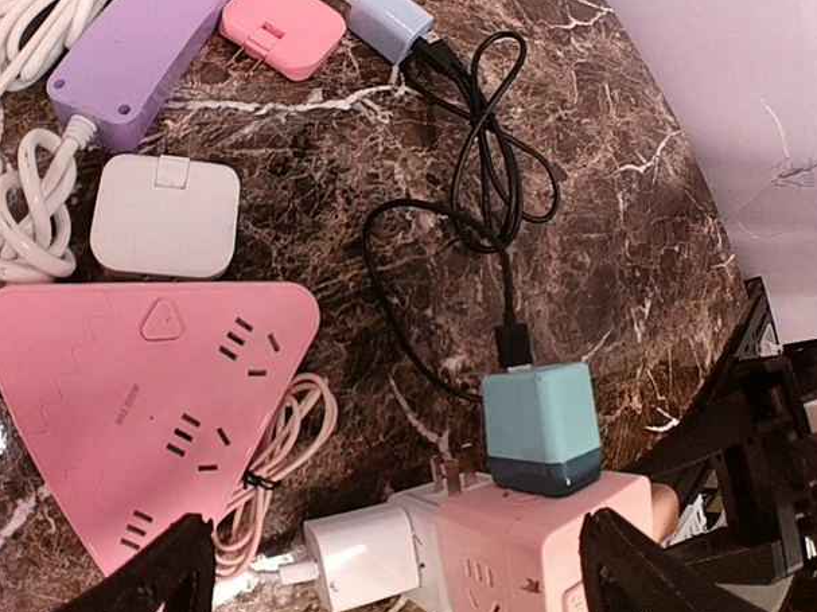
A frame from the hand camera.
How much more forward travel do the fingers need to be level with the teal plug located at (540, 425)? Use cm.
About 5.3 cm.
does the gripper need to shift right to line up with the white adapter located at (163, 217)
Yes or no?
no
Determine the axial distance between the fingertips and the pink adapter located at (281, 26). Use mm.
About 202 mm.
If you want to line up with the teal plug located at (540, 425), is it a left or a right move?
Right, that's it.
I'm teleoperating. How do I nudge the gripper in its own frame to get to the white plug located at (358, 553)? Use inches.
Go 0.7 in left, 3.1 in down and 2.0 in forward.
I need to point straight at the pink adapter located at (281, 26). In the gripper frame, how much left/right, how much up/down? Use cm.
Go 6.6 cm left and 13.6 cm up.
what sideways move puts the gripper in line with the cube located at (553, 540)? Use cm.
Best guess: 4.4 cm right.
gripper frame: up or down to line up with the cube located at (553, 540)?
To aim directly at the cube located at (553, 540), the end effector must shift, in its own frame, down.
